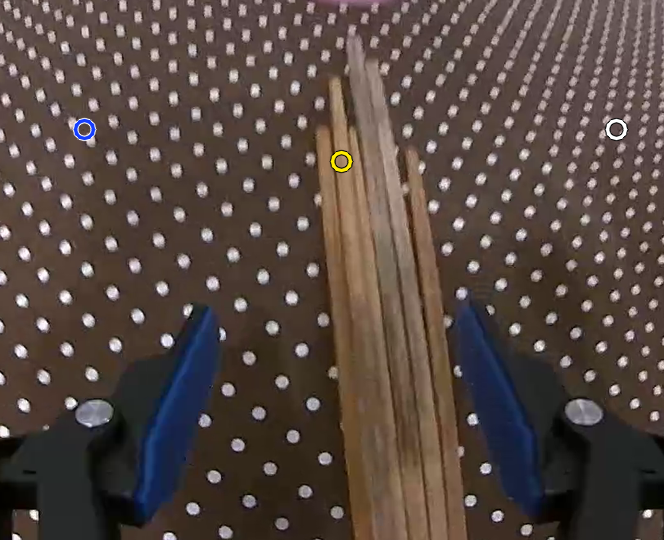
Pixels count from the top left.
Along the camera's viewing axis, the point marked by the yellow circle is 0.18 metres out.
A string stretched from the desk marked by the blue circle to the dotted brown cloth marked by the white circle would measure 0.24 metres.
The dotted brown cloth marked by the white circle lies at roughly 0.22 metres from the camera.
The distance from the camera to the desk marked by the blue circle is 0.17 metres.
